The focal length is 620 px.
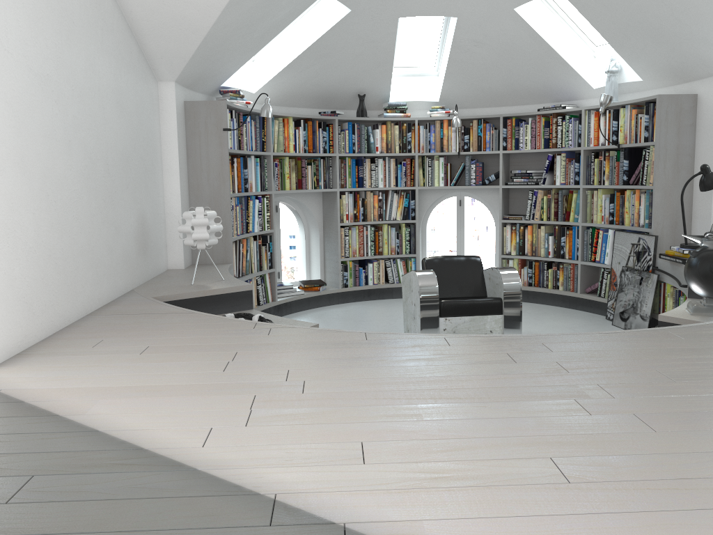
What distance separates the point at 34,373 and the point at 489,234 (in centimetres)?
3102

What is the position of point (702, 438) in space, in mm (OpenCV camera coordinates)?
(930, 509, 1657)

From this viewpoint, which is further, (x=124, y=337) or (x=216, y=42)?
(x=216, y=42)

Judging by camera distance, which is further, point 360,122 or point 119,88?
point 360,122

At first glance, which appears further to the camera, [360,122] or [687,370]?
[360,122]

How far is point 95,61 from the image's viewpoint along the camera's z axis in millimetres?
3529

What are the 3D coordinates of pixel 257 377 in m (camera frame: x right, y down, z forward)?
(-0.36, 0.46, 2.24)

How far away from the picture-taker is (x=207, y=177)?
17.0 ft

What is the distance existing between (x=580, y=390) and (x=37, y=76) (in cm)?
266

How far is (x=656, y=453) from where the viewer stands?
1575mm

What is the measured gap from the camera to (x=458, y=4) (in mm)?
5823

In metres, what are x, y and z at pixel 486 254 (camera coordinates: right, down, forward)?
(6.79, 0.29, 32.26)

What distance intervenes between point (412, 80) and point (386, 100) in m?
0.39

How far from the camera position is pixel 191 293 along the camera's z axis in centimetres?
395

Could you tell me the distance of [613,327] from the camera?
5.62 metres

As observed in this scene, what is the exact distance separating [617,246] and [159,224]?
4.12 meters

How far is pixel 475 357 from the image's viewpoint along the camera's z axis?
2.42 meters

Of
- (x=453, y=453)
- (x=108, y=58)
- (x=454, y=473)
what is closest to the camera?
(x=454, y=473)

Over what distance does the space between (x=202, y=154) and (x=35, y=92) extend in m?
2.35

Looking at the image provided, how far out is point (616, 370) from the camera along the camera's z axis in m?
2.24

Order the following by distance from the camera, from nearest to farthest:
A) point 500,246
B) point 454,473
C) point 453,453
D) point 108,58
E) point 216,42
point 454,473 → point 453,453 → point 108,58 → point 216,42 → point 500,246

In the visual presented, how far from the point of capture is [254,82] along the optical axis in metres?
6.11

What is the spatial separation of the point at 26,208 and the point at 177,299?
52.8 inches
